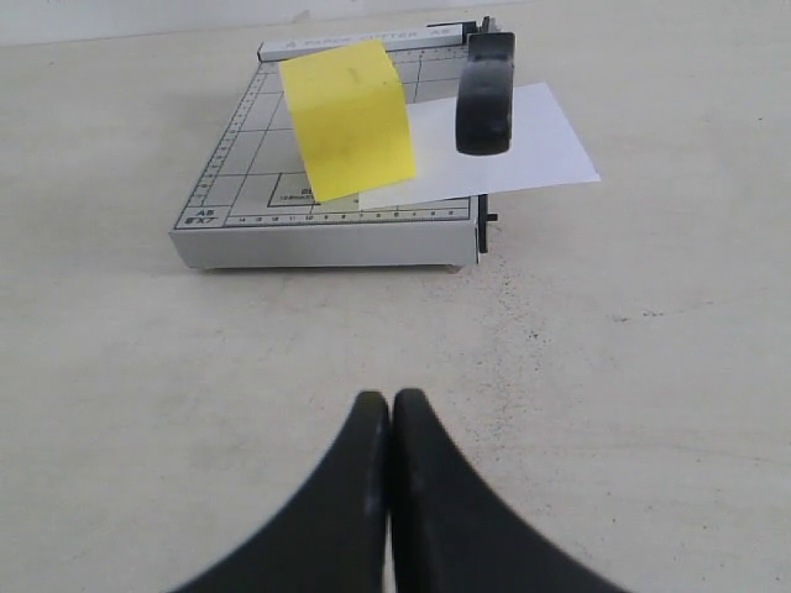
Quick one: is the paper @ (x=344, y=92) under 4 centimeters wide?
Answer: Nope.
